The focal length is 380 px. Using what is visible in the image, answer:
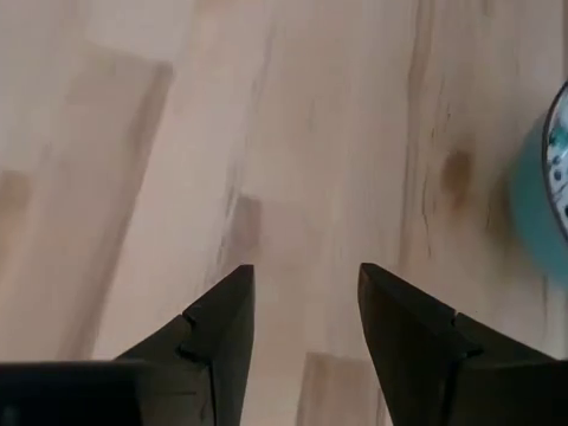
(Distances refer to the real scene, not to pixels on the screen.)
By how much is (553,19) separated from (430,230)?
6.90 inches

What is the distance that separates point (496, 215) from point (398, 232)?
0.193 feet

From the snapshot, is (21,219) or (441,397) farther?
(21,219)

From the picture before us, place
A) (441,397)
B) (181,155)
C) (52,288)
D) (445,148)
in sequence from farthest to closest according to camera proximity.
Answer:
(445,148)
(181,155)
(52,288)
(441,397)

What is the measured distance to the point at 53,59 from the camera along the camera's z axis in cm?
17.9

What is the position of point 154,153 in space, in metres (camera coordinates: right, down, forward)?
(-0.061, -0.028, 0.178)

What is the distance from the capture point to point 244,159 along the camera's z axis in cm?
18.6

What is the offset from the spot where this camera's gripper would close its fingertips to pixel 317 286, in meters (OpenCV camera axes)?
(0.008, 0.016, 0.069)

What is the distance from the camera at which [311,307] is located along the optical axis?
0.176 metres

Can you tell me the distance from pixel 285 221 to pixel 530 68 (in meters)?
0.185

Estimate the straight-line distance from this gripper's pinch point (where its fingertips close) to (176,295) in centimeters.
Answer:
8.0

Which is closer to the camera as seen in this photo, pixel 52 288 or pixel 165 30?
pixel 52 288

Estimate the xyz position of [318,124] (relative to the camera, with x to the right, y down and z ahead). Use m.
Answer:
(0.018, -0.046, 0.199)

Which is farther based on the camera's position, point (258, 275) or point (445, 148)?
point (445, 148)

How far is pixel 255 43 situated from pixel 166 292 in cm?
13.5

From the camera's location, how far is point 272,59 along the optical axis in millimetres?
202

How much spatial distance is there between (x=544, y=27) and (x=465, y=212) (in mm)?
144

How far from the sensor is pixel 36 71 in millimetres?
176

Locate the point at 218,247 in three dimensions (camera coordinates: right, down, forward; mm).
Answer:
(-30, 16, 174)

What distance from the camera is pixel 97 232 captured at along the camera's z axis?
16.5cm

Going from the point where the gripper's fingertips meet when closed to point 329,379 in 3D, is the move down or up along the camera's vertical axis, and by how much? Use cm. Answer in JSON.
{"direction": "down", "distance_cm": 5.5}

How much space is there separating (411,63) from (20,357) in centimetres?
23.9

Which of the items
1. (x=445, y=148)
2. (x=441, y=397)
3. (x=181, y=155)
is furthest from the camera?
(x=445, y=148)

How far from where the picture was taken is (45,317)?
0.502 ft

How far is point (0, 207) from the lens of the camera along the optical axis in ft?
0.521

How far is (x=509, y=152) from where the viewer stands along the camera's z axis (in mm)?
219

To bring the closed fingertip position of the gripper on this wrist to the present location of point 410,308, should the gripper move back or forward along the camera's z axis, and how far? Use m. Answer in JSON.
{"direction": "back", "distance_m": 0.033}
